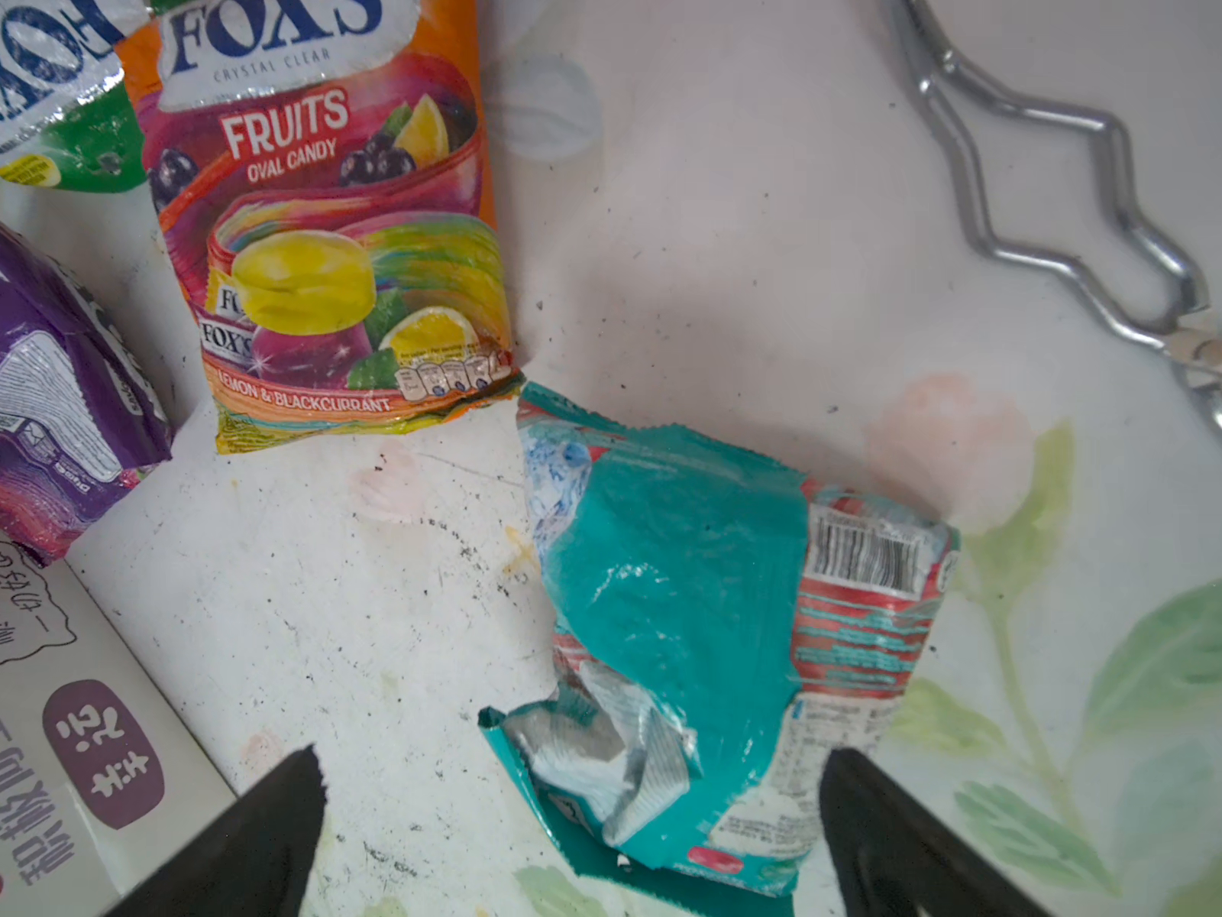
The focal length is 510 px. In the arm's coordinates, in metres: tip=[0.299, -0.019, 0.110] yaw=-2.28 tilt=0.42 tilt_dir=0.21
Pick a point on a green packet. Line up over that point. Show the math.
Green packet: at (29, 55)
Spot straight below the gripper: (618, 664)
Gap right in the picture ≈ -0.213 m
Gap up in the picture ≈ 0.169 m
Picture right, in the arm's axes = (cos(yaw), sin(yaw)) = (cos(-2.28), sin(-2.28)) = (-0.651, -0.759)
Picture up, in the arm's axes = (-sin(yaw), cos(yaw)) = (0.759, -0.651)
Move = gap right × picture right + gap up × picture up = -0.213 × (-0.651, -0.759) + 0.169 × (0.759, -0.651) = (0.267, 0.052) m
Goal = tip + move = (0.299, -0.019) + (0.267, 0.052) = (0.566, 0.033) m
Length of the move = √(0.267² + 0.052²) = 0.272 m
Lined up to begin with (within 0.02 m)? 0.272 ≥ 0.02, so no
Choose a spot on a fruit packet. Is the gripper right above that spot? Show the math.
Fruit packet: at (29, 399)
Spot straight below the gripper: (618, 664)
Gap right in the picture ≈ -0.265 m
Gap up in the picture ≈ 0.059 m
Picture right, in the arm's axes = (cos(yaw), sin(yaw)) = (cos(-2.28), sin(-2.28)) = (-0.651, -0.759)
Picture up, in the arm's axes = (-sin(yaw), cos(yaw)) = (0.759, -0.651)
Move = gap right × picture right + gap up × picture up = -0.265 × (-0.651, -0.759) + 0.059 × (0.759, -0.651) = (0.217, 0.163) m
Goal = tip + move = (0.299, -0.019) + (0.217, 0.163) = (0.516, 0.144) m
Length of the move = √(0.217² + 0.163²) = 0.271 m
Lined up (within 0.02 m)? 0.271 ≥ 0.02, so no
